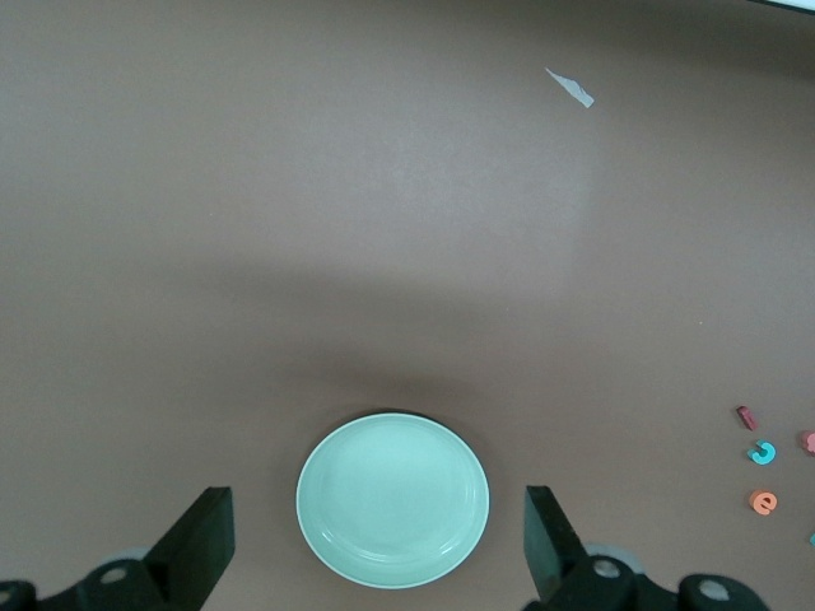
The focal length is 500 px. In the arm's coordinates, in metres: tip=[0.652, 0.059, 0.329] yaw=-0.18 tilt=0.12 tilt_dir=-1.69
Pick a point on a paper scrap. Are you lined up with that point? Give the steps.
Paper scrap: pixel (569, 85)
Spot straight below the gripper: (398, 305)
Gap right in the picture ≈ 0.167 m
Gap up in the picture ≈ 0.204 m
Picture right, in the arm's axes = (cos(yaw), sin(yaw)) = (cos(-0.18), sin(-0.18)) = (0.984, -0.179)
Picture up, in the arm's axes = (-sin(yaw), cos(yaw)) = (0.179, 0.984)
Move = gap right * picture right + gap up * picture up = 0.167 * (0.984, -0.179) + 0.204 * (0.179, 0.984) = (0.201, 0.171) m
Target = tip + move = (0.652, 0.059) + (0.201, 0.171) = (0.853, 0.230) m
Length of the move = sqrt(0.201^2 + 0.171^2) = 0.264 m
Lined up (within 0.02 m)? 0.264 >= 0.02, so no
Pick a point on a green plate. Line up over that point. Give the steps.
Green plate: pixel (391, 489)
Spot straight below the gripper: (398, 305)
Gap right in the picture ≈ -0.013 m
Gap up in the picture ≈ -0.197 m
Picture right, in the arm's axes = (cos(yaw), sin(yaw)) = (cos(-0.18), sin(-0.18)) = (0.984, -0.179)
Picture up, in the arm's axes = (-sin(yaw), cos(yaw)) = (0.179, 0.984)
Move = gap right * picture right + gap up * picture up = -0.013 * (0.984, -0.179) + (-0.197) * (0.179, 0.984) = (-0.048, -0.192) m
Target = tip + move = (0.652, 0.059) + (-0.048, -0.192) = (0.604, -0.133) m
Length of the move = sqrt((-0.048)^2 + (-0.192)^2) = 0.198 m
Already lined up (within 0.02 m)? 0.198 >= 0.02, so no
